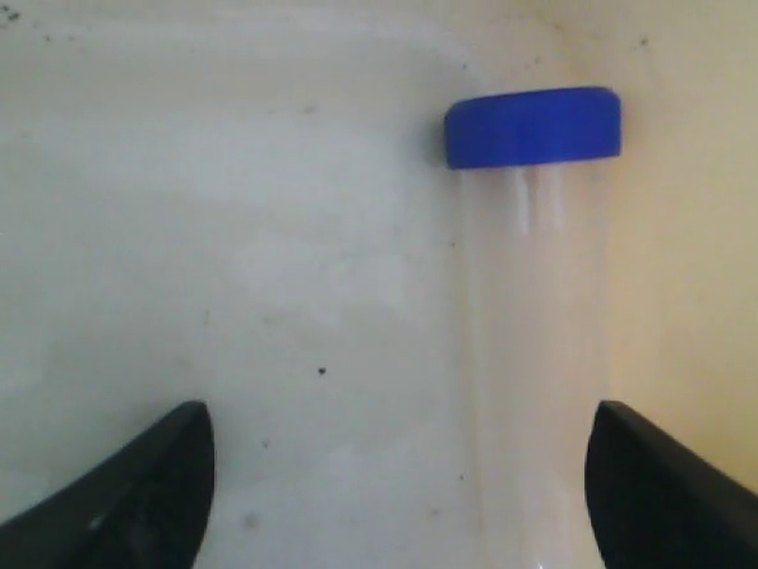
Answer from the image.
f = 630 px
The blue-capped tube at [532, 371]: how far in front of the fingers, along the direction the hand points?
Answer:
2.9 centimetres
Are the gripper and the blue-capped tube at [532, 371] aligned to within 5 centimetres?
Answer:
Yes
